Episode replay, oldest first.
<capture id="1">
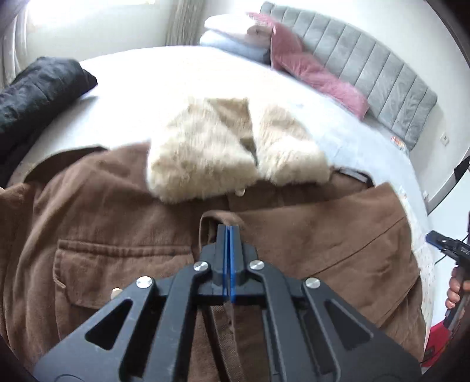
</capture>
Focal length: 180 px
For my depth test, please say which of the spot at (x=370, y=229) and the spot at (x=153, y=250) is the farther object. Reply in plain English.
The farther one is the spot at (x=370, y=229).

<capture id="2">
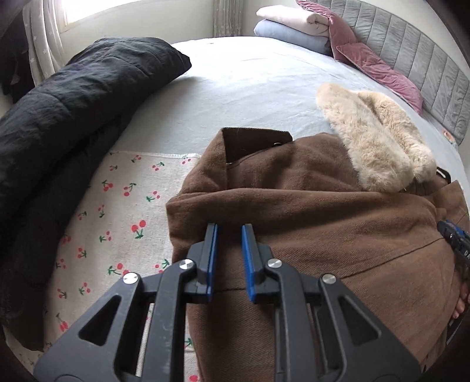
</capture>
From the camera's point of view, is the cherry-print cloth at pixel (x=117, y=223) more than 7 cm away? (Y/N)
Y.

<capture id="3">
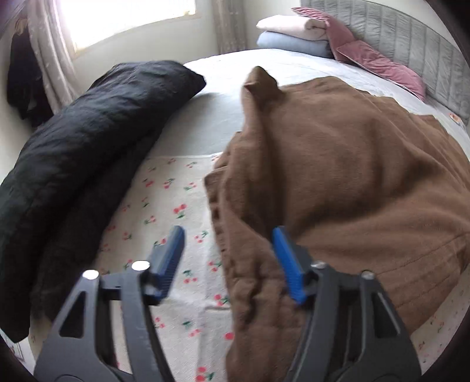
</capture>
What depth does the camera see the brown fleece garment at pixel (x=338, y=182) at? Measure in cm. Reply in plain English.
Looks like 11.9 cm.

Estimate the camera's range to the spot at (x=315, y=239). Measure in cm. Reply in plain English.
Roughly 11.2 cm.

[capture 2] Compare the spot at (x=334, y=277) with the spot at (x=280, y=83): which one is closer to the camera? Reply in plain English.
That would be the spot at (x=334, y=277).

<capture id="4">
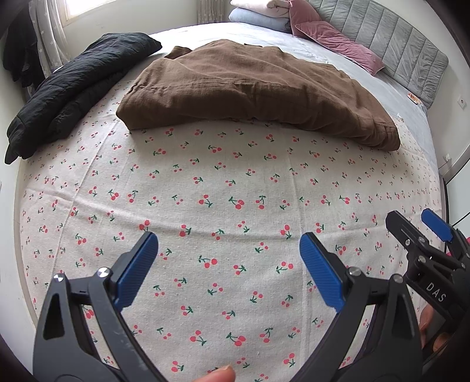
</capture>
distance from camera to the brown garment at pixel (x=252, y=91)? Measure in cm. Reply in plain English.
22.9 cm.

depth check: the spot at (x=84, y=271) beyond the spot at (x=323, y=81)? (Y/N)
N.

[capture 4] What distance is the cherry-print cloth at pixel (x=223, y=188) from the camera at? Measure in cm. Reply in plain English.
Estimated at 20.1 cm.

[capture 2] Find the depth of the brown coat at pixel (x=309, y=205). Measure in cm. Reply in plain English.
Looks like 10.7 cm.

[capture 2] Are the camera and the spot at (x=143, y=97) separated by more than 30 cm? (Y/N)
N.

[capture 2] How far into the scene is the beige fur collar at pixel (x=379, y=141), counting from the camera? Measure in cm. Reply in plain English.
13.2 cm or so.

